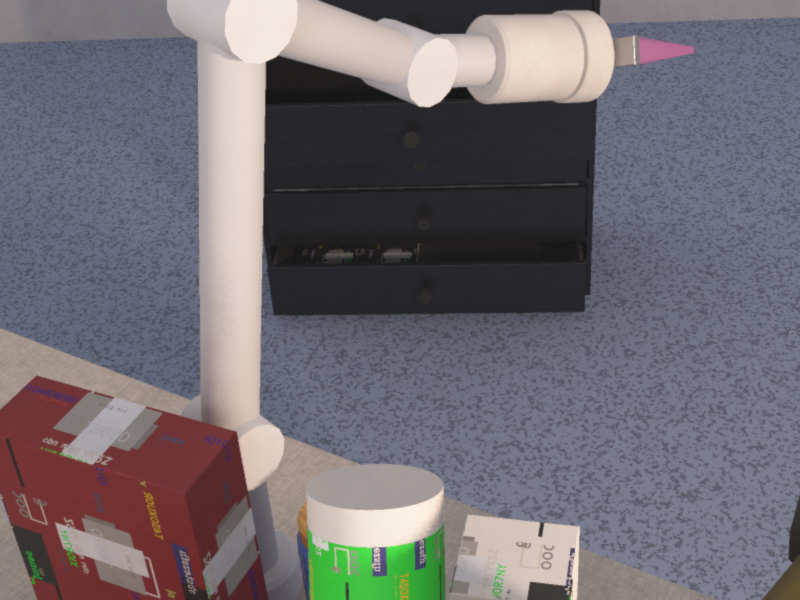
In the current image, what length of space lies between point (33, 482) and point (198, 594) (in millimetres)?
129

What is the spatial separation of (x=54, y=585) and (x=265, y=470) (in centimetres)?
16.7

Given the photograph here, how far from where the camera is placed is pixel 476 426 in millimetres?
2131

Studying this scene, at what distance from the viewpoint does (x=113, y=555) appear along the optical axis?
0.802 meters

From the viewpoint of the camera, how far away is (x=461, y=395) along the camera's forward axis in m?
2.201

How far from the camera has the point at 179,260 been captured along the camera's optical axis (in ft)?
8.578

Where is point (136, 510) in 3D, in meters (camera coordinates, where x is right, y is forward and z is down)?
(-0.163, 0.760, 0.130)

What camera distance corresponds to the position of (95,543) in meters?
0.804

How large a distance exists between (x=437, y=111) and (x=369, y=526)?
1614 millimetres

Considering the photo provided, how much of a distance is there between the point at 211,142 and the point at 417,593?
35.8 cm

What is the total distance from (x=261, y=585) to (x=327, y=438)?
1.282m

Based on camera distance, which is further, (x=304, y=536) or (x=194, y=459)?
(x=304, y=536)

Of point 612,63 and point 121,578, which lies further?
point 612,63

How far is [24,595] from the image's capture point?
3.186 ft

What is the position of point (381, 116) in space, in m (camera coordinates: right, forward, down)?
(-0.031, 2.046, -0.306)

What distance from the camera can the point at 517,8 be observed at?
6.793 ft

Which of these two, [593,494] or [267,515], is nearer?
[267,515]

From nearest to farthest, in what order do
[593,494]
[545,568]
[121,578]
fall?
1. [545,568]
2. [121,578]
3. [593,494]

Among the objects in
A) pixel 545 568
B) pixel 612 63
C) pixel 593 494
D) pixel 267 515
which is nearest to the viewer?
pixel 545 568

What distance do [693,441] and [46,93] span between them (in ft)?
6.806

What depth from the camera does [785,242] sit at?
2527 mm

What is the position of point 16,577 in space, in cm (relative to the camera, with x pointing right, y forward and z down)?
(-30.8, 98.7, 22.3)

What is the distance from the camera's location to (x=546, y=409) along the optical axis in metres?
2.156
